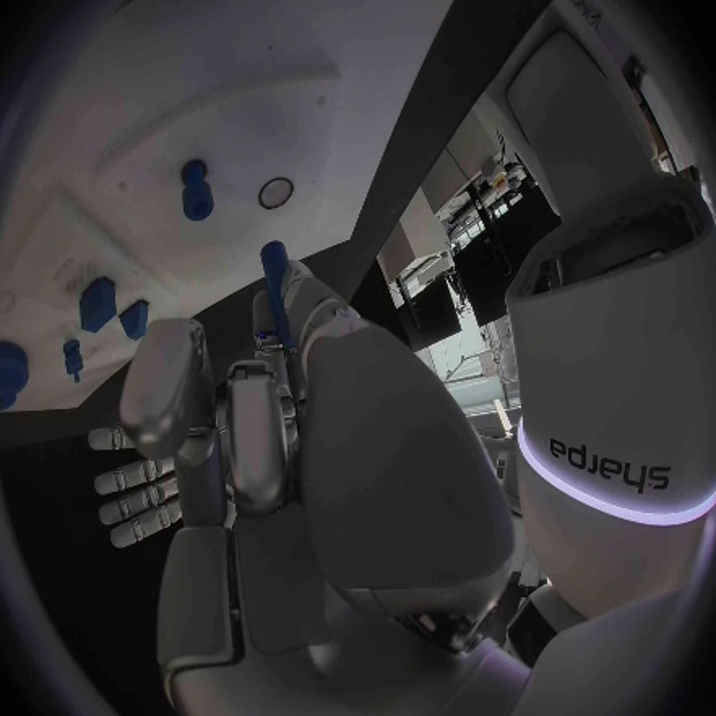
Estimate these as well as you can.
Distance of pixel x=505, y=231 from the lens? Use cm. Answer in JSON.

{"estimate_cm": 78.9}

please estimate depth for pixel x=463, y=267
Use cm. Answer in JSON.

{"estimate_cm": 105.3}

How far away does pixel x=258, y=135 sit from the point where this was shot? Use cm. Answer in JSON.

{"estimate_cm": 7.5}

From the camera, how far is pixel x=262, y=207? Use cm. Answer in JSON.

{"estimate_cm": 11.8}

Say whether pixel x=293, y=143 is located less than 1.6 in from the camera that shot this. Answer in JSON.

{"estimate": false}

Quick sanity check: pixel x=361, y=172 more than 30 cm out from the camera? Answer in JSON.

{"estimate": false}

